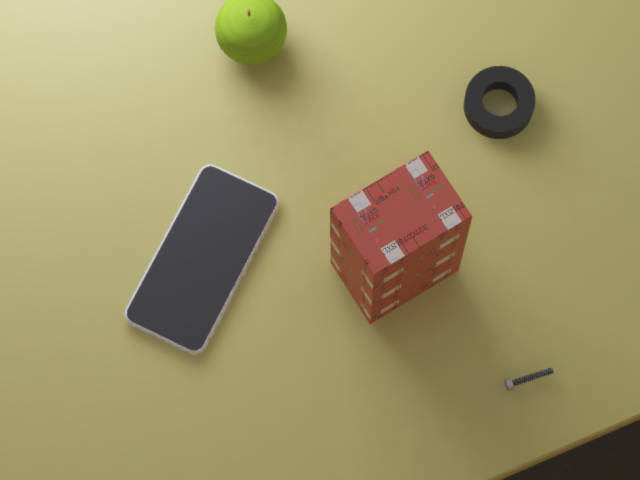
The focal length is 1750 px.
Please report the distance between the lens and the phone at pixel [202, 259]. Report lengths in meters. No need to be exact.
Close to 1.5 m.
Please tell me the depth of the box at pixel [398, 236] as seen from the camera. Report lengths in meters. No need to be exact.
1.4 m.
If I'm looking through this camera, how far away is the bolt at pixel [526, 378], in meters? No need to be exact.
Roughly 1.5 m.
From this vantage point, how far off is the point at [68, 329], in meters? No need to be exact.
About 1.5 m.
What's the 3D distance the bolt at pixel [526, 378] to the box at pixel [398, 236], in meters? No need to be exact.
Roughly 0.2 m in a straight line.
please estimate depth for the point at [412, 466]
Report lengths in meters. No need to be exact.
Its depth is about 1.5 m.
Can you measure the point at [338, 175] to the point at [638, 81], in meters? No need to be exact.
Just about 0.3 m.
